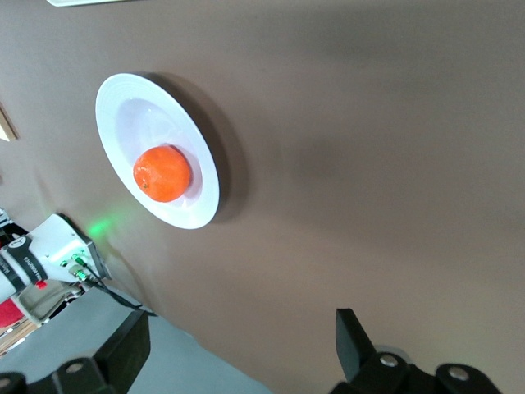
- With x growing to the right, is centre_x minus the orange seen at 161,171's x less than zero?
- No.
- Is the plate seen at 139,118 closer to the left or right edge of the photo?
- Left.
